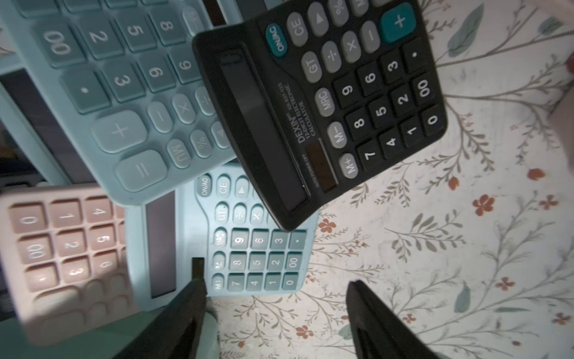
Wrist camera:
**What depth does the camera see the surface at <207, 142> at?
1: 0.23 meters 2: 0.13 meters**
2

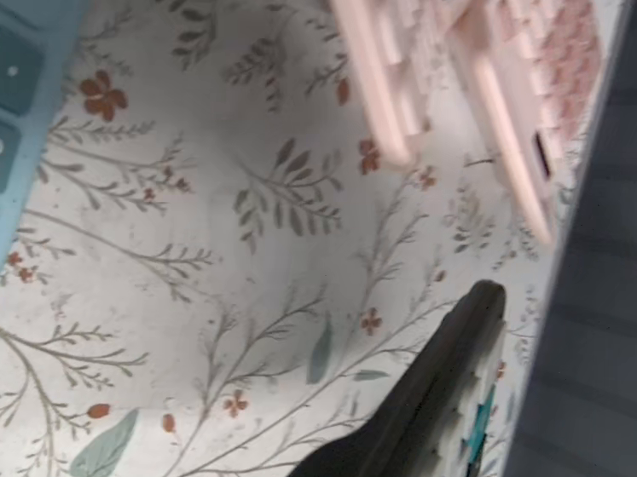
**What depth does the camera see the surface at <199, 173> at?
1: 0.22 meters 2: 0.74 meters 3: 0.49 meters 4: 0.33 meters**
1

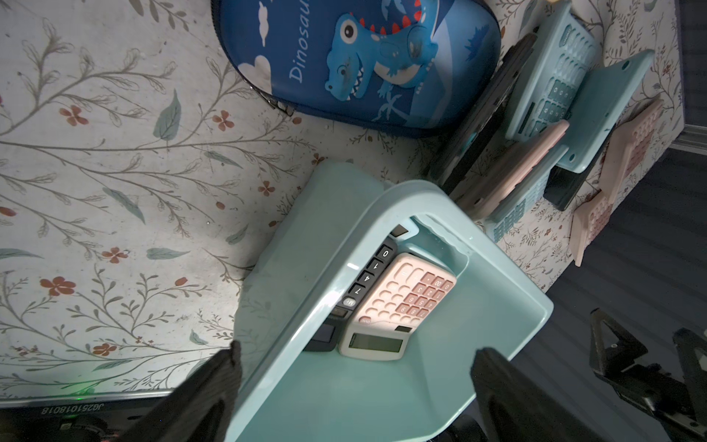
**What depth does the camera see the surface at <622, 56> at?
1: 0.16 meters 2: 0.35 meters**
2

